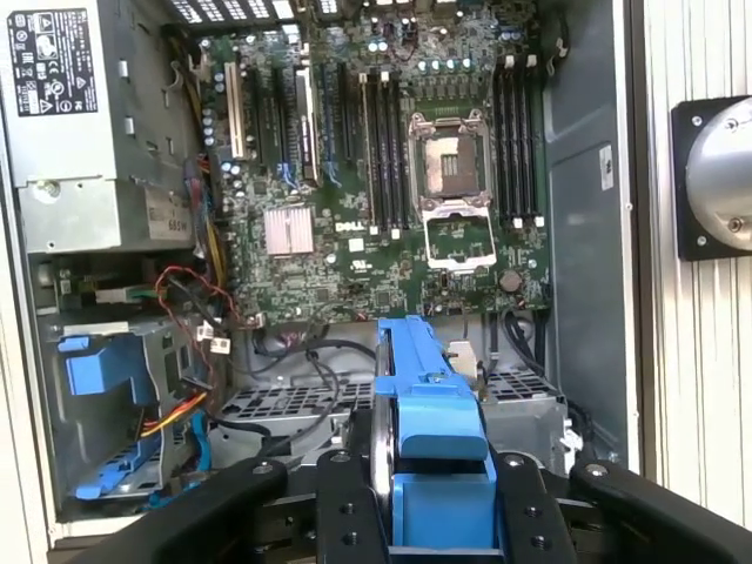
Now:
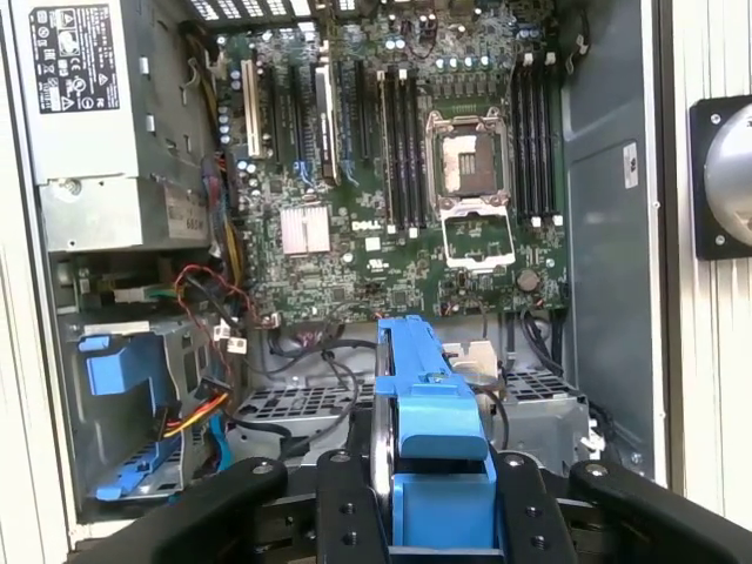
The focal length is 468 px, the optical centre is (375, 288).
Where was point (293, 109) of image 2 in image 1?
[276, 111]
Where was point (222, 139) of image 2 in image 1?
[206, 141]
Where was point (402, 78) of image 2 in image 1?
[384, 80]
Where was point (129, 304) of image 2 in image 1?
[112, 305]
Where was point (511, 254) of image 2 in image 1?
[493, 255]
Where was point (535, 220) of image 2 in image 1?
[516, 221]
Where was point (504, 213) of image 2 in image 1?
[486, 214]
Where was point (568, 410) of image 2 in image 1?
[546, 410]
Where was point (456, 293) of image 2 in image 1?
[439, 293]
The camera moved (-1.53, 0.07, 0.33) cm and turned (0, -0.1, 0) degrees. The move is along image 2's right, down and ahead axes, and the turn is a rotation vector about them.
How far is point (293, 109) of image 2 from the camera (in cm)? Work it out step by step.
In image 1: (276, 111)
Lens distortion: small
With the camera's turn undone = (276, 111) rotated by (0, 0.1, 0) degrees = (277, 111)
Shift in x = 277 - 293 = -16 px
Pixels from centre = 277 - 375 = -98 px
Depth = (focal length * move right - pixels from centre * move ahead) / shift = (468 * (-1.53) - (-98) * 0.33) / (-16) = (-716.04 - (-32.34)) / (-16) = -683.7 / (-16) = 42.7 cm
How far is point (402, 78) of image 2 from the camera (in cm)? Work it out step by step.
In image 1: (384, 80)
Lens distortion: small
With the camera's turn undone = (384, 80) rotated by (0, 0.1, 0) degrees = (385, 80)
Shift in x = 385 - 402 = -17 px
Pixels from centre = 385 - 375 = 10 px
Depth = (focal length * move right - pixels from centre * move ahead) / shift = (468 * (-1.53) - 10 * 0.33) / (-17) = (-716.04 - 3.3) / (-17) = -719.34 / (-17) = 42.3 cm
